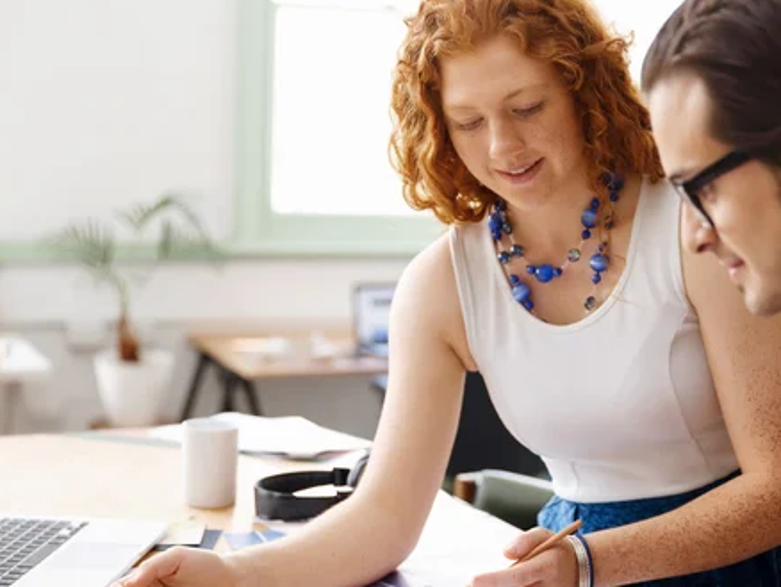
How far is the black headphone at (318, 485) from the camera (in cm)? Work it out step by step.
Edge pixels: (254, 498), (364, 471)
Real size parallel to the image plane ≈ 15.4 cm
Size in pixels = √((364 - 254)² + (498 - 471)²) = 113 px
Focal length ≈ 1200 px
Depth = focal length × real size / size in pixels = 1200 × 15.4 / 113 = 163.5 cm
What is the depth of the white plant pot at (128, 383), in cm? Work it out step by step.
Edge pixels: (92, 363), (174, 363)
Real size parallel to the image plane ≈ 26.9 cm
Size in pixels = 174 - 92 = 82 px
Depth = focal length × real size / size in pixels = 1200 × 26.9 / 82 = 393.7 cm
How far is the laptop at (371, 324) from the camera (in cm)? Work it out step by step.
Edge pixels: (375, 282), (366, 353)
Real size parallel to the image plane ≈ 24.0 cm
Size in pixels = √((375 - 366)² + (353 - 282)²) = 72 px
Depth = focal length × real size / size in pixels = 1200 × 24.0 / 72 = 400.0 cm
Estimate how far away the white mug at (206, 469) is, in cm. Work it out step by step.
Edge pixels: (210, 418), (210, 510)
Real size parallel to the image plane ≈ 12.6 cm
Size in pixels = 510 - 418 = 92 px
Depth = focal length × real size / size in pixels = 1200 × 12.6 / 92 = 164.3 cm
